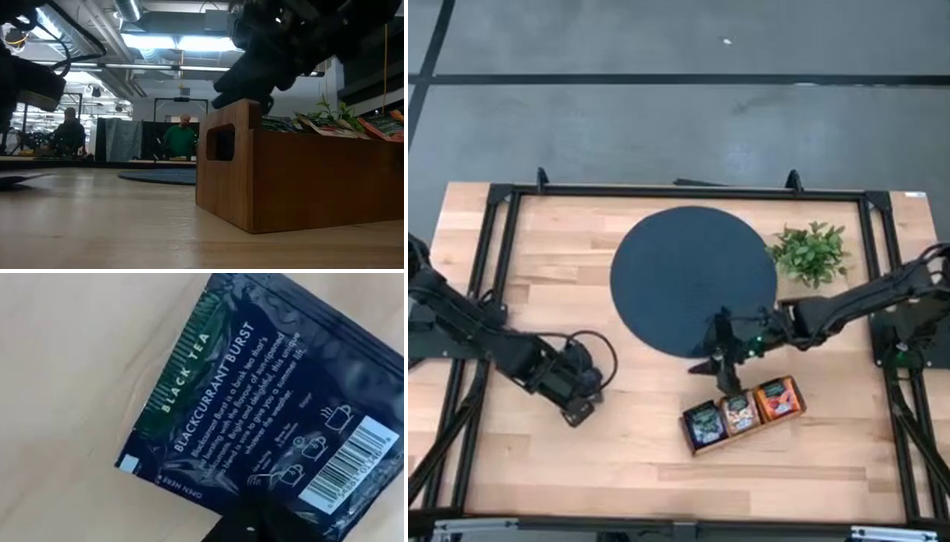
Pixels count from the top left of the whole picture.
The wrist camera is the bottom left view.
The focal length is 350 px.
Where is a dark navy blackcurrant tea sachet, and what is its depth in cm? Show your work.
Location: (281, 412)
Edges: (171, 353), (396, 473)
Apparent span = √((396 - 171)² + (473 - 353)²) = 255 px
True span ≈ 6.6 cm
Depth = focal length · true span / apparent span = 350 · 6.6 / 255 = 9.1 cm
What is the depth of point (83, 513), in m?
0.092
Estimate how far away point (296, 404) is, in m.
0.086
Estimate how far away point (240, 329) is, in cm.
8.0
